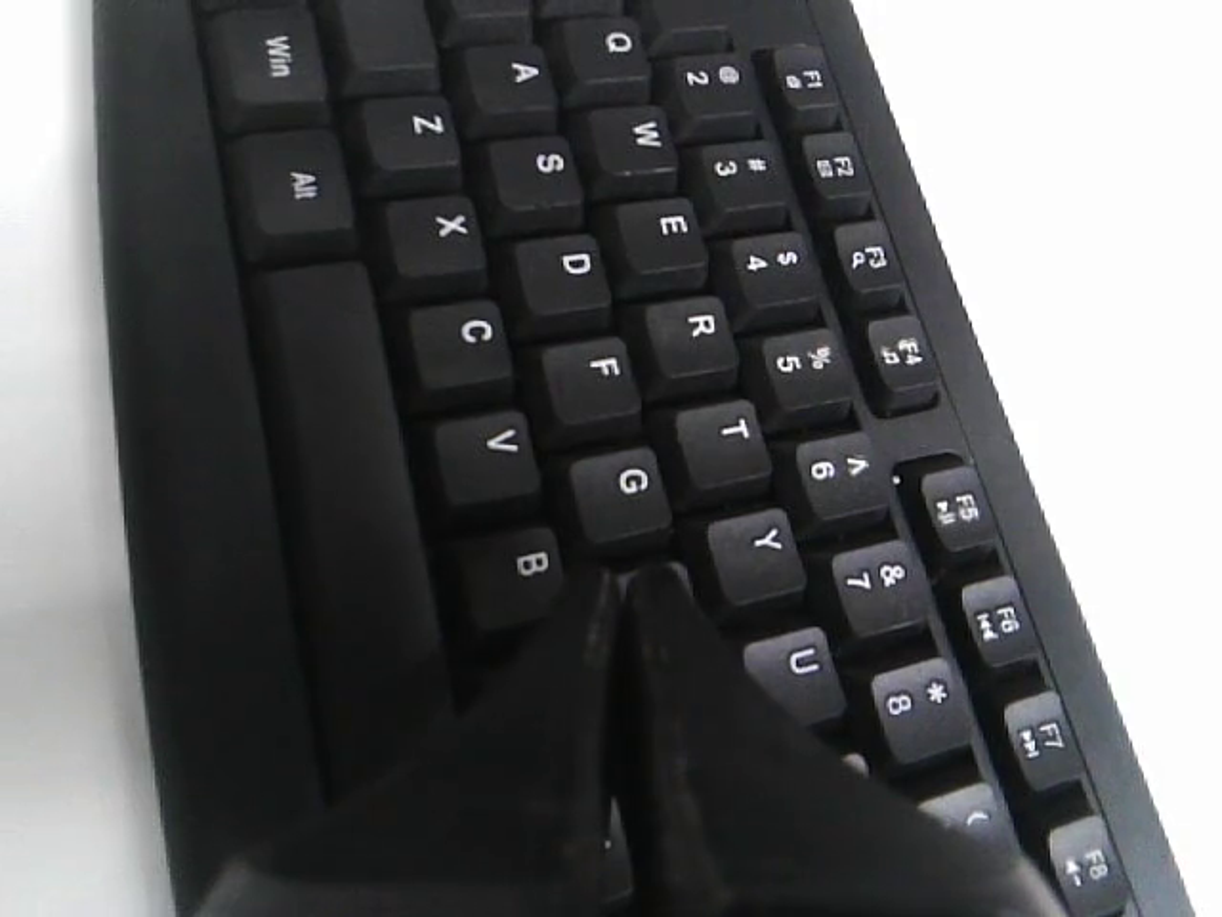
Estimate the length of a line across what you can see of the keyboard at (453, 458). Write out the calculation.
Actual size ≈ 14.7 cm
Edge pixels: (121, 458), (1018, 458)
Size in pixels = 1018 - 121 = 897 px
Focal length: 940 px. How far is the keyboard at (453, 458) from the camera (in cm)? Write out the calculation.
Distance from the camera = focal length · actual size / size in pixels = 940 · 14.7 / 897 = 15.4 cm
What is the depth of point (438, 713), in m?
0.130
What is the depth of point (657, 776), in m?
0.072
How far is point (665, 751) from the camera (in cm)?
7.4
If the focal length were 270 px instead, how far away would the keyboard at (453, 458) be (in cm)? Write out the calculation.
Distance from the camera = focal length · actual size / size in pixels = 270 · 14.7 / 897 = 4.4 cm
